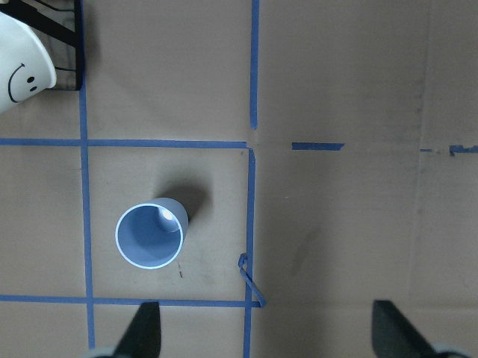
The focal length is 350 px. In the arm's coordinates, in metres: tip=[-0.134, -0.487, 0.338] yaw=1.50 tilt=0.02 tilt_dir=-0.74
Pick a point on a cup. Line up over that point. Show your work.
Cup: pixel (151, 229)
Where the gripper would land: (253, 190)
Offset right in the image ≈ -0.147 m
Offset up in the image ≈ -0.055 m
Image right, in the arm's axes = (cos(yaw), sin(yaw)) = (cos(1.50), sin(1.50)) = (0.071, 0.997)
Image up, in the arm's axes = (-sin(yaw), cos(yaw)) = (-0.997, 0.071)
Move = offset right × image right + offset up × image up = -0.147 × (0.071, 0.997) + (-0.055) × (-0.997, 0.071) = (0.044, -0.150) m
Target = tip + move = (-0.134, -0.487) + (0.044, -0.150) = (-0.090, -0.637) m
Length of the move = √(0.044² + (-0.150)²) = 0.156 m
Lined up to begin with (within 0.02 m)? 0.156 ≥ 0.02, so no
